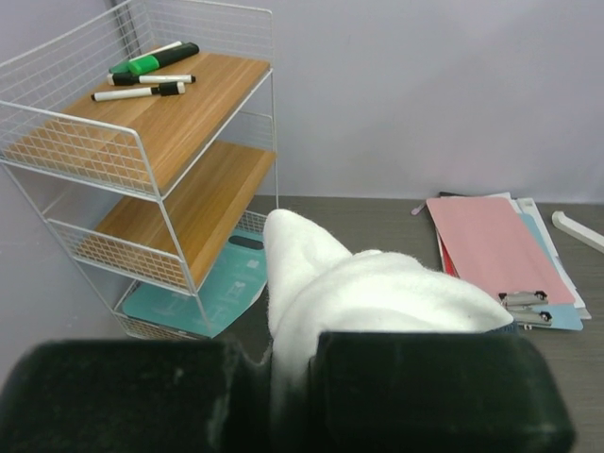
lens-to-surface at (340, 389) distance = 1.3 inches.
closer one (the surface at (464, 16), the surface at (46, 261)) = The surface at (46, 261).
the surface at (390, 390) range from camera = 1.2 inches.
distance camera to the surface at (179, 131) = 16.1 inches.
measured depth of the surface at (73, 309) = 20.2 inches.
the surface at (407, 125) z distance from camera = 31.7 inches.
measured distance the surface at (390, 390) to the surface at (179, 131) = 16.6 inches.
